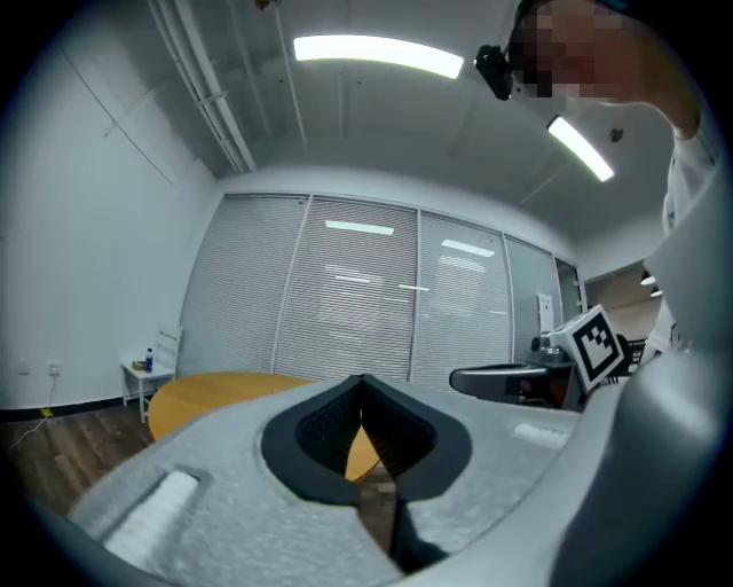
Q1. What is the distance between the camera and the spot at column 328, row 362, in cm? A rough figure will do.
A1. 129 centimetres

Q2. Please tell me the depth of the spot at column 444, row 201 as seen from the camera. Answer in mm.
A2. 1734 millimetres

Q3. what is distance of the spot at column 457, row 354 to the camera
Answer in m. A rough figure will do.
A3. 1.39 metres

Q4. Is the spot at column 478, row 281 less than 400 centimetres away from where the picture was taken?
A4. yes

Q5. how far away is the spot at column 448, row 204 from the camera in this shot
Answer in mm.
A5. 1729 millimetres

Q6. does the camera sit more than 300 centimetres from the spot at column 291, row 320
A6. no

